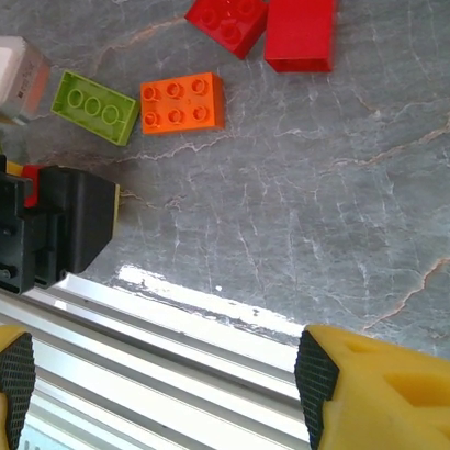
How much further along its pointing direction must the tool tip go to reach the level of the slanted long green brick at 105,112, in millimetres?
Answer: 214 millimetres
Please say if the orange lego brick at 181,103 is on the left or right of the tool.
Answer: right
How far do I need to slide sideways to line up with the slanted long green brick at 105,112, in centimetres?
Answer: 3.9 centimetres to the left
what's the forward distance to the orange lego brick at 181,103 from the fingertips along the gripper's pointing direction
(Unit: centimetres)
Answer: 18.5 centimetres
